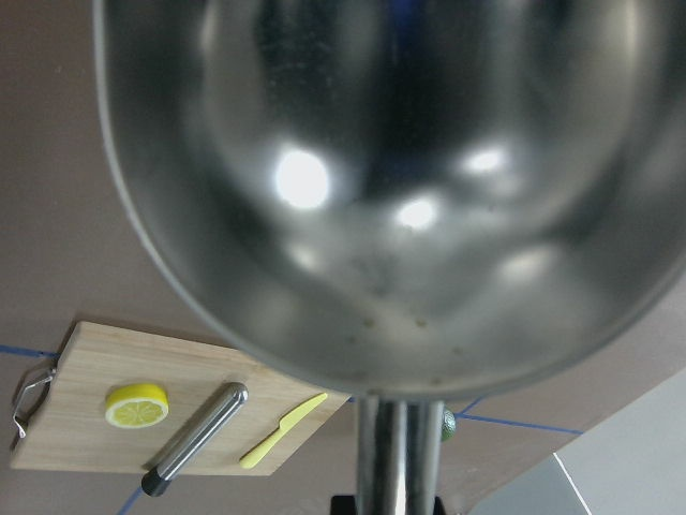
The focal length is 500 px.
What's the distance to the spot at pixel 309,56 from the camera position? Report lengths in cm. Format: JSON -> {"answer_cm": 10.1}
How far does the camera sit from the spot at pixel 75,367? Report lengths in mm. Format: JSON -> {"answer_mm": 452}
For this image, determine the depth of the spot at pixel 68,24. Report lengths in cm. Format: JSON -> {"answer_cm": 28.1}
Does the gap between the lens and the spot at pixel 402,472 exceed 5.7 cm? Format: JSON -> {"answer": true}
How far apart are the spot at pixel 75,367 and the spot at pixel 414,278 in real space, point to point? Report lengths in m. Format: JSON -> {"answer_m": 0.446}
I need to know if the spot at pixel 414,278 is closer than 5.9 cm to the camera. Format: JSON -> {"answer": false}
